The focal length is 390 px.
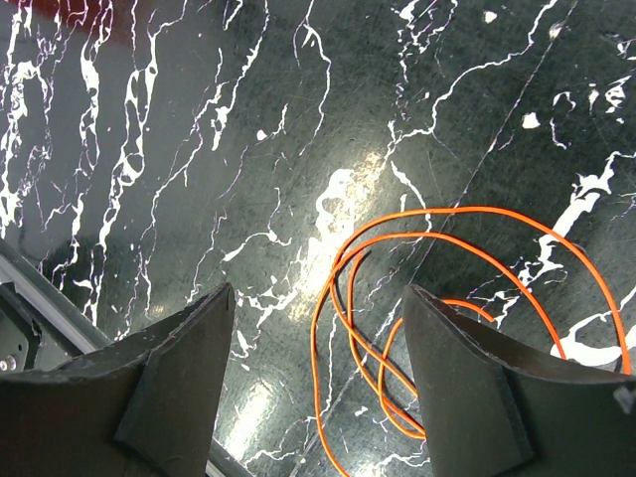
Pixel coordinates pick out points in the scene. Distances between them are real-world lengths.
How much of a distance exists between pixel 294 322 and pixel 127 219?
14.8cm

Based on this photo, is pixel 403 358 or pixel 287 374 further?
pixel 287 374

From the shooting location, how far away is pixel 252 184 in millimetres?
228

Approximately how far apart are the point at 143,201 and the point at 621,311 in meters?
0.28

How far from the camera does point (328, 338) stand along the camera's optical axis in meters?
0.22

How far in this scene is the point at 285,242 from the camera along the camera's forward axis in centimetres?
22.2

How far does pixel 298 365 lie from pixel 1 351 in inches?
12.01

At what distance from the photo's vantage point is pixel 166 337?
9.3cm

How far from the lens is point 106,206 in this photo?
0.29 metres

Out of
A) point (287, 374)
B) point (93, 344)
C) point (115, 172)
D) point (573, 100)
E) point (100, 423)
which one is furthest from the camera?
point (93, 344)

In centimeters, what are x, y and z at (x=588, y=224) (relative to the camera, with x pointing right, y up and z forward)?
(11.0, 0.8, 15.8)

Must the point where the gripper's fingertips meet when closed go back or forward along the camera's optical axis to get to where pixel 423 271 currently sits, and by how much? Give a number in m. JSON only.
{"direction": "forward", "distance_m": 0.040}

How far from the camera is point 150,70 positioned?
0.831 feet

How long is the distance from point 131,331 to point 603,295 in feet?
0.96

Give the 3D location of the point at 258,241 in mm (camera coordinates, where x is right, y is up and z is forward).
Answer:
(-37, 0, 230)

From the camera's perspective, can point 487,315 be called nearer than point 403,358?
Yes

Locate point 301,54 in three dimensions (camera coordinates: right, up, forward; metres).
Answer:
(-0.011, 0.100, 0.206)

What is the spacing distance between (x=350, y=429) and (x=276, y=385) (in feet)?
0.17

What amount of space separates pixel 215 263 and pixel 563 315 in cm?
19.0

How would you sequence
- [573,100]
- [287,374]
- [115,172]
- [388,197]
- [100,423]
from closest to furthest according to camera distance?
[100,423] < [573,100] < [388,197] < [287,374] < [115,172]

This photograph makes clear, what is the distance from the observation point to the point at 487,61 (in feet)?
0.55

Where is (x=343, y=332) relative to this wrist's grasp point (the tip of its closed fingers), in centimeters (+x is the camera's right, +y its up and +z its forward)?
(1.3, -2.9, 6.3)

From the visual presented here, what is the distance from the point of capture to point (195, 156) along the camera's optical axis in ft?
0.80

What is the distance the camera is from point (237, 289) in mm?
241

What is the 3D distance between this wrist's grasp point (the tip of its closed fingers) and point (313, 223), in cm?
7.1

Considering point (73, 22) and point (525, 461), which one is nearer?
point (525, 461)

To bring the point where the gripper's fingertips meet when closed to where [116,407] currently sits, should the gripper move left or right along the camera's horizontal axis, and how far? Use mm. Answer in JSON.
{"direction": "left", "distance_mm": 32}
